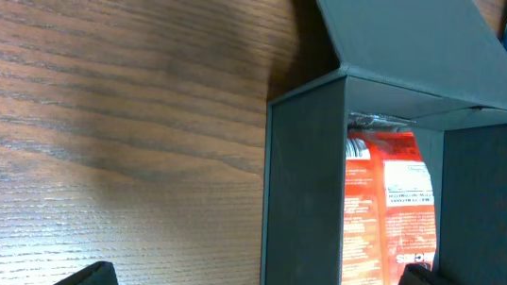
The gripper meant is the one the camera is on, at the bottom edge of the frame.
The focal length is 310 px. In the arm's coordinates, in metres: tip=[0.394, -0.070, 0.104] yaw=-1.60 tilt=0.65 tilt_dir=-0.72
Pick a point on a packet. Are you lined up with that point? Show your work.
Packet: at (388, 207)
Spot straight below the gripper: (176, 225)
Offset right in the picture ≈ 0.130 m
Offset up in the picture ≈ 0.012 m
Picture right, in the arm's axes = (cos(yaw), sin(yaw)) = (cos(-1.60), sin(-1.60)) = (-0.029, -1.000)
Picture up, in the arm's axes = (-sin(yaw), cos(yaw)) = (1.000, -0.029)
Move = offset right × picture right + offset up × picture up = 0.130 × (-0.029, -1.000) + 0.012 × (1.000, -0.029) = (0.008, -0.130) m
Target = tip + move = (0.394, -0.070) + (0.008, -0.130) = (0.402, -0.200) m
Length of the move = √(0.008² + (-0.130)²) = 0.130 m
Lined up (within 0.02 m)? 0.130 ≥ 0.02, so no
